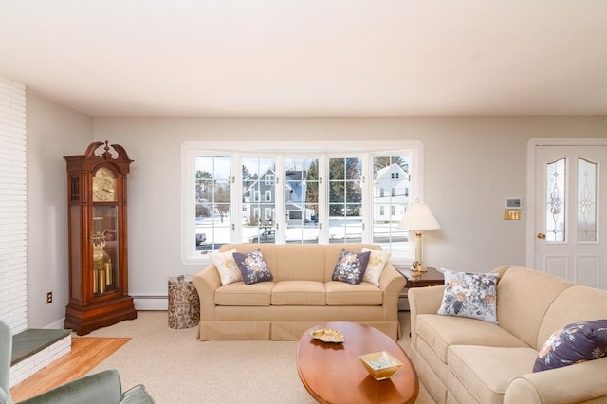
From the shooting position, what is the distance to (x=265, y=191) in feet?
14.5

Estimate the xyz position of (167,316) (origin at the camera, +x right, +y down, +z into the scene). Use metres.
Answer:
(-1.69, 1.42, 3.88)

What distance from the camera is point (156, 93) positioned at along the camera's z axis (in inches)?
127

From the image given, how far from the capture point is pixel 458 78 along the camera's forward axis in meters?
2.83

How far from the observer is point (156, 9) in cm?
180

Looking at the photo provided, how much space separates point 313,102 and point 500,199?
274 cm

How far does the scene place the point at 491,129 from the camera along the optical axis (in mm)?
4090

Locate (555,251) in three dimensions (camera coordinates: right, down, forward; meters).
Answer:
(3.27, 0.65, 4.06)

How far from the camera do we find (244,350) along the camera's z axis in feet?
9.73

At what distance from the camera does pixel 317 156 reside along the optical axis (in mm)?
4367

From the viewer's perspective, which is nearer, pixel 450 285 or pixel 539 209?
pixel 450 285

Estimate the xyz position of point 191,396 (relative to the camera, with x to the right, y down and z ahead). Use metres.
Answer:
(-0.81, 1.41, 2.27)

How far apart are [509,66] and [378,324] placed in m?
2.60

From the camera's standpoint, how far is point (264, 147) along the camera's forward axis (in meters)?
4.19

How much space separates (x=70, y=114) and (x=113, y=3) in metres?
2.62

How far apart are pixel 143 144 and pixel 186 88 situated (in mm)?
1458

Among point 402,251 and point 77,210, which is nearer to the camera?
point 77,210

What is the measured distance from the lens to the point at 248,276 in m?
3.41

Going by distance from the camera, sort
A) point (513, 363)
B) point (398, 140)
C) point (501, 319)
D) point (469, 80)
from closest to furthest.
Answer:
point (513, 363)
point (501, 319)
point (469, 80)
point (398, 140)

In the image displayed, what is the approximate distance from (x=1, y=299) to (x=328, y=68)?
353 centimetres

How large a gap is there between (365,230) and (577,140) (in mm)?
2934

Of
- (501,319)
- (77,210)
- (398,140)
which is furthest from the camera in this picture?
(398,140)

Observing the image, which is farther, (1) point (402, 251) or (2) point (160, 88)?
(1) point (402, 251)
